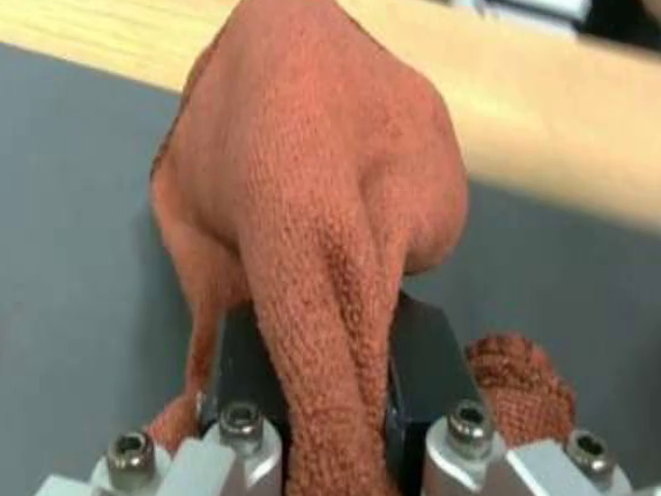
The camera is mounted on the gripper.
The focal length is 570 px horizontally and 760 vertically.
camera proximity the surface at (46, 35) vs the surface at (452, 422) ... The surface at (452, 422).
estimated depth of the rust-red towel @ (316, 194) ... 109 millimetres.
measured depth of the surface at (217, 289) ... 139 millimetres.
nearer to lens (the surface at (466, 419) / the surface at (121, 66)) ... The surface at (466, 419).
which farther the surface at (447, 389) or the surface at (400, 182) ... The surface at (400, 182).
est. distance the surface at (466, 419) to the rust-red towel @ (316, 194) ... 41 millimetres.
Euclidean the surface at (46, 35)–the surface at (452, 422) ... 355 millimetres.
